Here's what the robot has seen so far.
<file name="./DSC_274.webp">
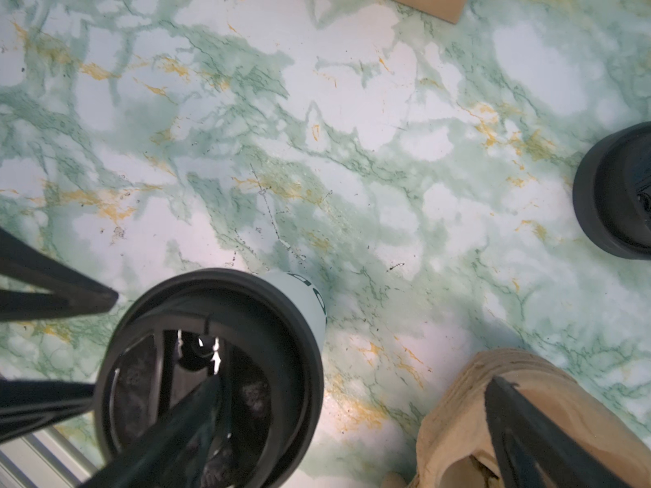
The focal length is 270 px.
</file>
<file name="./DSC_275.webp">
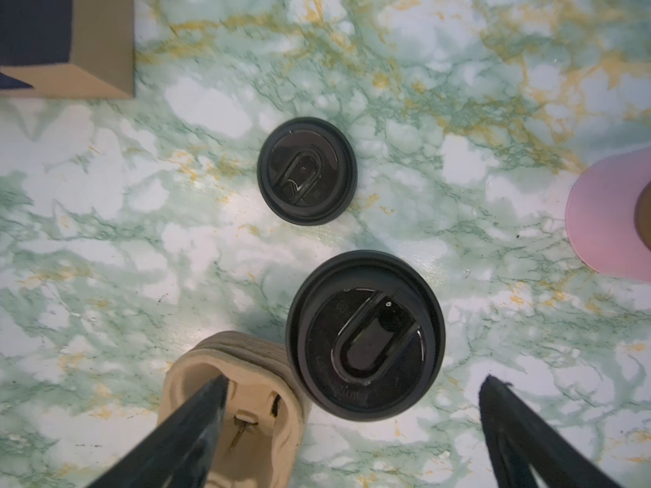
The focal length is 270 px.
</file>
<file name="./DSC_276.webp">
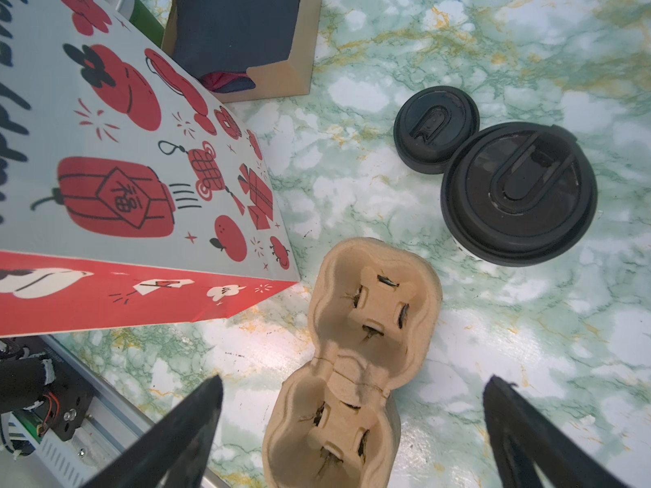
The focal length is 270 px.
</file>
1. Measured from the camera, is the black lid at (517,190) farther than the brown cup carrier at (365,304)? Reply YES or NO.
NO
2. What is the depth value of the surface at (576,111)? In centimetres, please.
25.7 centimeters
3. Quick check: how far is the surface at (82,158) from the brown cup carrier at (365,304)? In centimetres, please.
22.0 centimeters
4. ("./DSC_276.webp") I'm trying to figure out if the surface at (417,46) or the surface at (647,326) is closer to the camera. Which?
the surface at (647,326)
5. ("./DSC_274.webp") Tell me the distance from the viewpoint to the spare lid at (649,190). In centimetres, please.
16.4 centimeters
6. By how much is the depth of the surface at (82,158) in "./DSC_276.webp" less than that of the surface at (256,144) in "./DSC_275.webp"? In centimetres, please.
11.7 centimeters
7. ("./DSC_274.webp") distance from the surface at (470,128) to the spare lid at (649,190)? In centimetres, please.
12.0 centimeters
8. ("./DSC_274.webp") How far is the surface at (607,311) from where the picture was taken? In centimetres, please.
19.3 centimeters
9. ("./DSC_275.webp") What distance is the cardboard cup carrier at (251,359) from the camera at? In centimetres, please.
20.1 centimeters
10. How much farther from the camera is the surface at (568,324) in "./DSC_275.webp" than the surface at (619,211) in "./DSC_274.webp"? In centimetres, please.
7.8 centimeters
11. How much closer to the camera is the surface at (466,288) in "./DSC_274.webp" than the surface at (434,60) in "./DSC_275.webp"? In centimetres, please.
3.6 centimeters
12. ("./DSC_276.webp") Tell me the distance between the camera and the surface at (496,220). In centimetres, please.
15.7 centimeters
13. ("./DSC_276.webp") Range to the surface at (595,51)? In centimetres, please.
26.0 centimeters
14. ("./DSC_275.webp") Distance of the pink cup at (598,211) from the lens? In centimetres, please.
20.6 centimeters
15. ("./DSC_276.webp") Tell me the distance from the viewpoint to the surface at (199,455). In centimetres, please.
9.0 centimeters
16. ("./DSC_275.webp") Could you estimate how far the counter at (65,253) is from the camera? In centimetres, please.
27.9 centimeters
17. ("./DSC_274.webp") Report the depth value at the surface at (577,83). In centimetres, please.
19.4 centimeters
